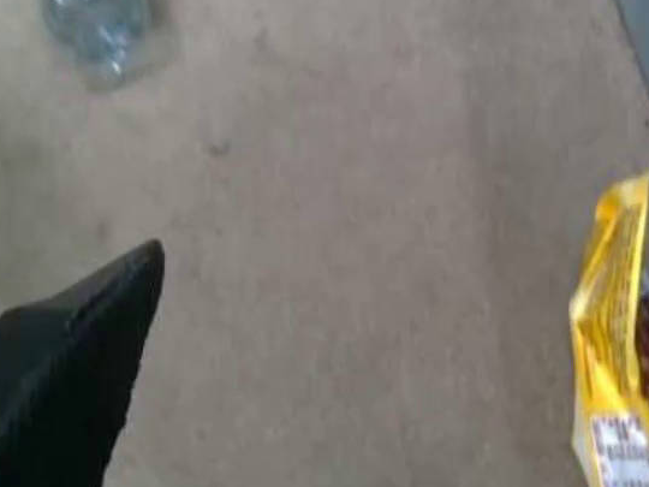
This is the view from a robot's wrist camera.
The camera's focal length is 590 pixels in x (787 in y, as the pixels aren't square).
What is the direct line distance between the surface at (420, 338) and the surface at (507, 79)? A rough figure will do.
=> Looks like 16 centimeters.
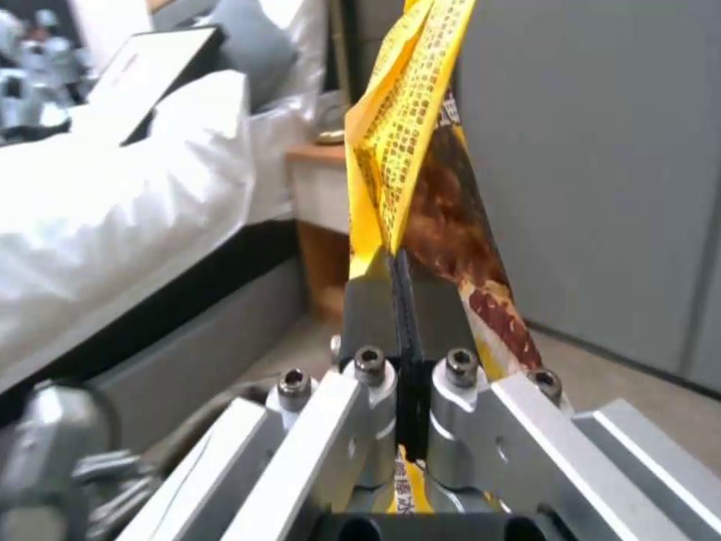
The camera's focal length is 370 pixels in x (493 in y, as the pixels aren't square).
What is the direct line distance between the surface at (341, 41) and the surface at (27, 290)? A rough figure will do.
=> Looks like 88 centimeters.
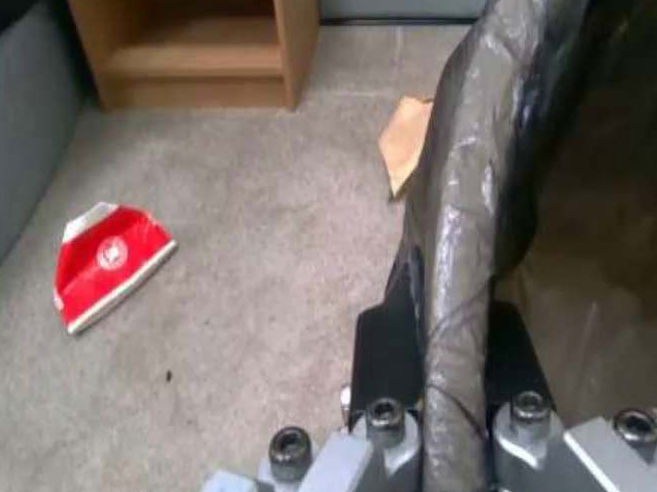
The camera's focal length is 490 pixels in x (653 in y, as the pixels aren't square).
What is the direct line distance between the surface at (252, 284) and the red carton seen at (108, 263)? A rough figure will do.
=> Looks like 21 centimeters.
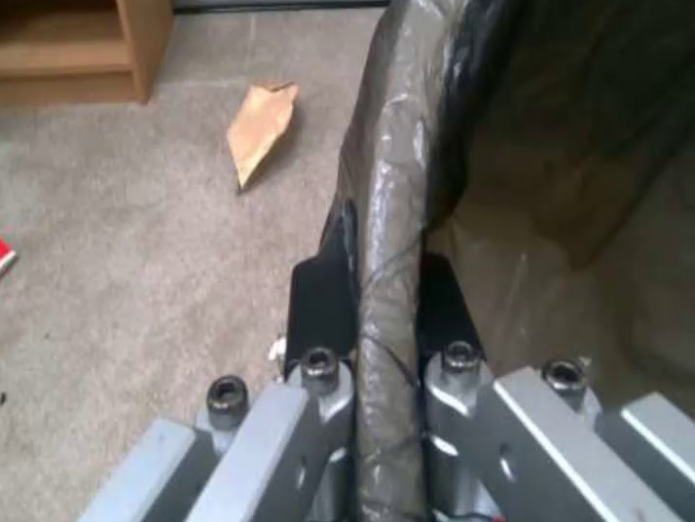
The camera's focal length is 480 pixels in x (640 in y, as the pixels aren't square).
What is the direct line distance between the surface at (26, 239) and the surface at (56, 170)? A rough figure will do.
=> Looks like 13 centimeters.
